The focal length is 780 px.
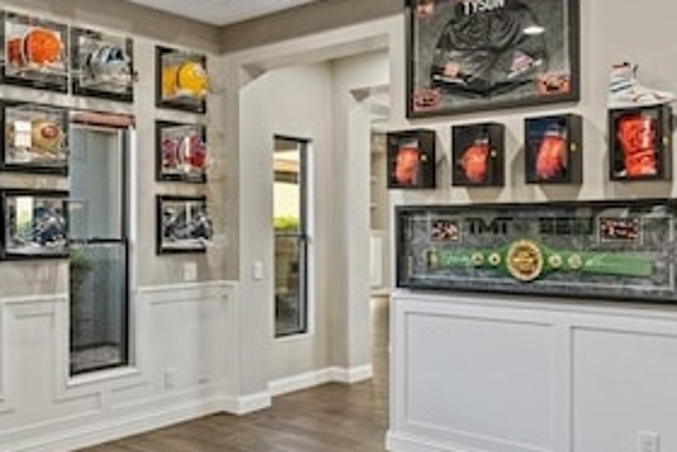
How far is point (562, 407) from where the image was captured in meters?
4.48

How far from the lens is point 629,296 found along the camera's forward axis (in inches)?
170

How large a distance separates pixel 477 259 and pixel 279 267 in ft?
8.18

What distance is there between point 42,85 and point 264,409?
300cm

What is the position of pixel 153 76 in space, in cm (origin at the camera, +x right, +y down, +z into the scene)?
(-132, -107, 541)

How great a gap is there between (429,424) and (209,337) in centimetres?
183

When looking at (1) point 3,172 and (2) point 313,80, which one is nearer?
(1) point 3,172

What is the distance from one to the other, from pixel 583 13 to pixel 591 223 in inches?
44.4

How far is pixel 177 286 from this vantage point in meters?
5.57

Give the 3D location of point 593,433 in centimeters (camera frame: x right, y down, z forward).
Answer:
(131, 111, 438)

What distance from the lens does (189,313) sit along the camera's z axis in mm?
5686

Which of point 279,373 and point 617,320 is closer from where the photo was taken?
point 617,320

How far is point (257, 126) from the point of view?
606cm

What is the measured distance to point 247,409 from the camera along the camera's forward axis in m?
5.93

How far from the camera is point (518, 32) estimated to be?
15.4 ft

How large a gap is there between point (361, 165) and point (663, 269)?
3553 millimetres

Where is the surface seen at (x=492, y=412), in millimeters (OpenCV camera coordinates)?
(861, 1088, 4716)

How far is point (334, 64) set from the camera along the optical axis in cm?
733

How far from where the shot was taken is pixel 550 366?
14.8 feet

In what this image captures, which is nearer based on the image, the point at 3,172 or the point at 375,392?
the point at 3,172

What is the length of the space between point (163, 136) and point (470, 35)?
84.7 inches
